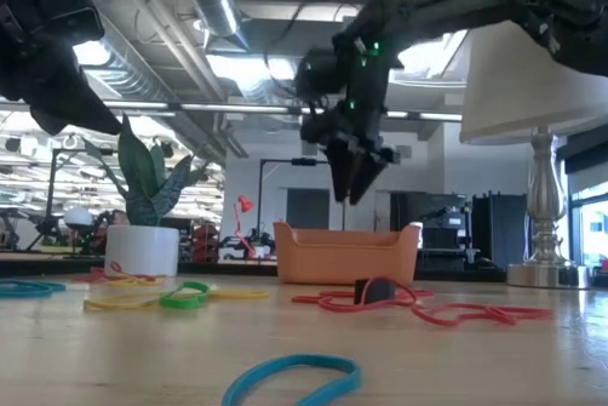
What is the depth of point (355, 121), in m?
0.539
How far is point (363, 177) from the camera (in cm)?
58.0
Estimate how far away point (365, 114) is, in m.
0.539
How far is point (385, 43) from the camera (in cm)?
55.2
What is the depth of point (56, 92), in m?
0.335
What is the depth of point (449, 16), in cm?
50.9
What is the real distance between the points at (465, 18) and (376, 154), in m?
0.215
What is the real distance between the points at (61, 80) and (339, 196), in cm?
33.1
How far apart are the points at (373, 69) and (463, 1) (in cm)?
13.8
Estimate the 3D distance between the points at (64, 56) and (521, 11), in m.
0.503
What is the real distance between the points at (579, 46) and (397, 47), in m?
0.228
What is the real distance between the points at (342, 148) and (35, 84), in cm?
32.0
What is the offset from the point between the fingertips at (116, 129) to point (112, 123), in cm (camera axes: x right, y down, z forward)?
-0.1, -0.4, -0.6
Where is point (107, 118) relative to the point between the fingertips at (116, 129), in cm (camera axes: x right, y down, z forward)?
-0.4, -0.8, -0.8
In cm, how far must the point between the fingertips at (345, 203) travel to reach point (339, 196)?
2.4
